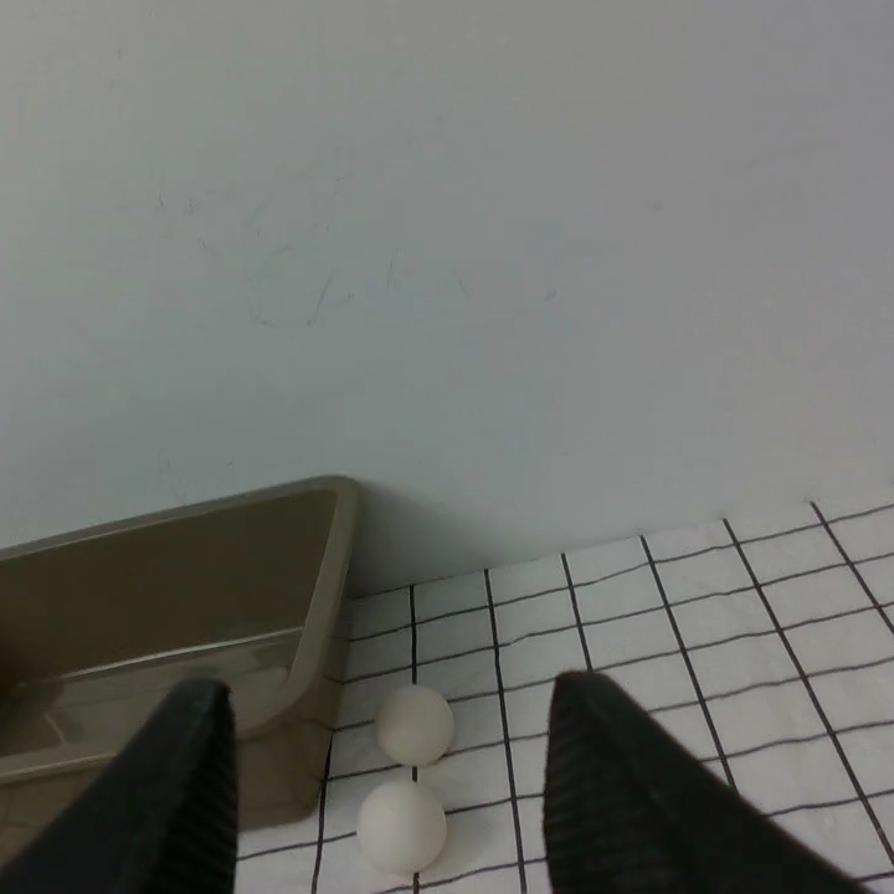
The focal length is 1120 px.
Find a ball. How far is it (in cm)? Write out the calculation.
Pixel: (400, 811)
Opposite edges: (358, 828), (446, 828)
Size in pixels = 446 - 358 = 88 px
Real size ~ 3.9 cm
Distance from the camera = focal length * real size / size in pixels = 1120 * 3.9 / 88 = 49.6 cm
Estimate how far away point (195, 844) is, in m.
0.100
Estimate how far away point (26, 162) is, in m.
0.599
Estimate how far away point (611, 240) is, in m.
0.589
